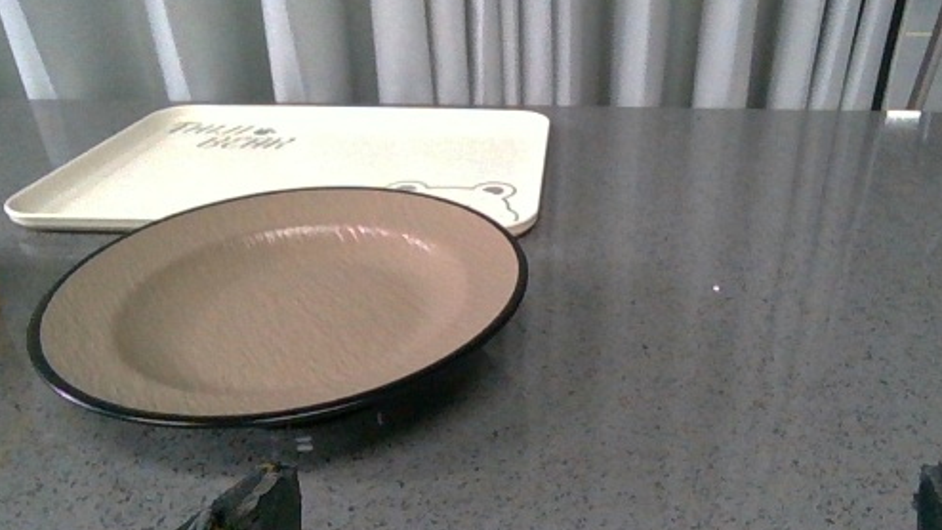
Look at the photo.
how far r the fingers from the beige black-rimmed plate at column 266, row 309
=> Around 32.2 centimetres to the beige black-rimmed plate at column 266, row 309.
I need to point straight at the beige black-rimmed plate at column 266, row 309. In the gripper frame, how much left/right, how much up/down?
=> The in-plane displacement from the gripper axis to the beige black-rimmed plate at column 266, row 309 amounts to 14.4 centimetres to the left and 12.2 centimetres down.
